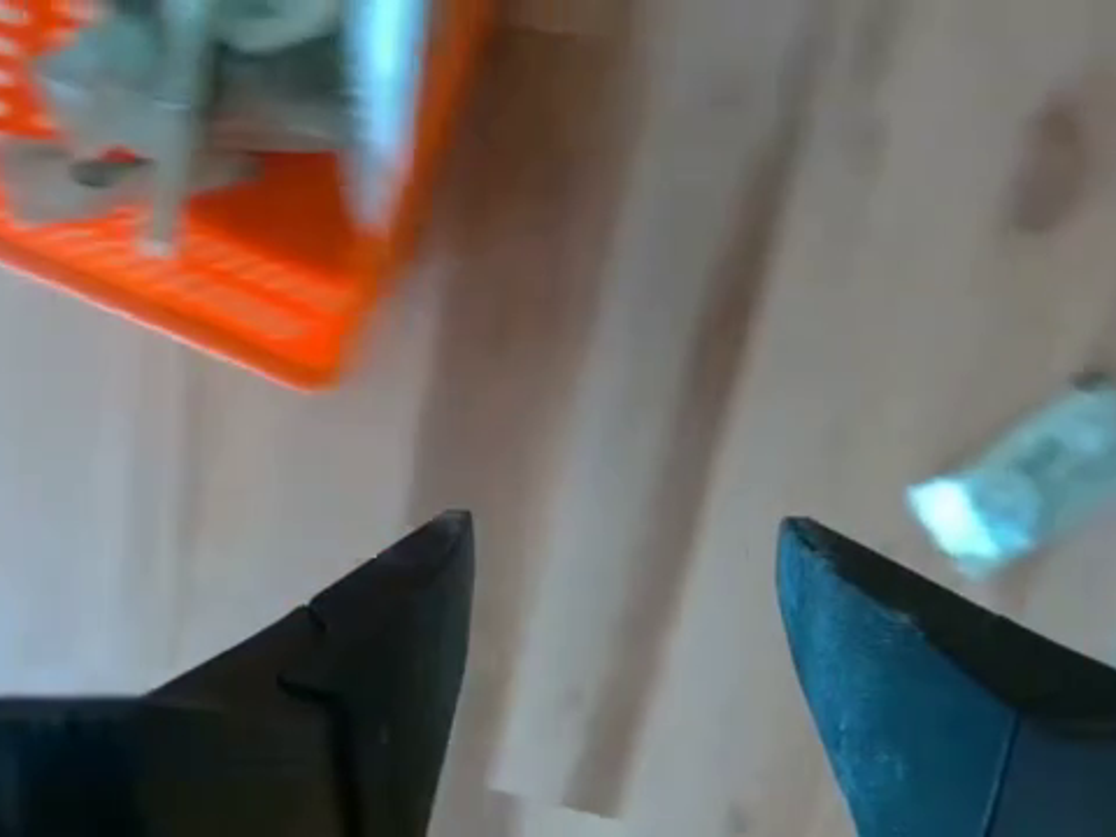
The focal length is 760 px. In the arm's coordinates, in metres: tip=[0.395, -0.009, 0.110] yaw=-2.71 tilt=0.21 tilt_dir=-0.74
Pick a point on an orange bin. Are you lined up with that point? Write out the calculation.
Orange bin: pixel (270, 282)
Where the gripper would land: (636, 434)
Gap right in the picture ≈ -0.096 m
Gap up in the picture ≈ 0.043 m
Picture right, in the arm's axes = (cos(yaw), sin(yaw)) = (cos(-2.71), sin(-2.71)) = (-0.908, -0.418)
Picture up, in the arm's axes = (-sin(yaw), cos(yaw)) = (0.418, -0.908)
Move = gap right · picture right + gap up · picture up = -0.096 · (-0.908, -0.418) + 0.043 · (0.418, -0.908) = (0.105, 0.001) m
New position = tip + move = (0.395, -0.009) + (0.105, 0.001) = (0.500, -0.008) m
Length of the move = √(0.105² + 0.001²) = 0.105 m
Lined up (within 0.02 m)? 0.105 ≥ 0.02, so no
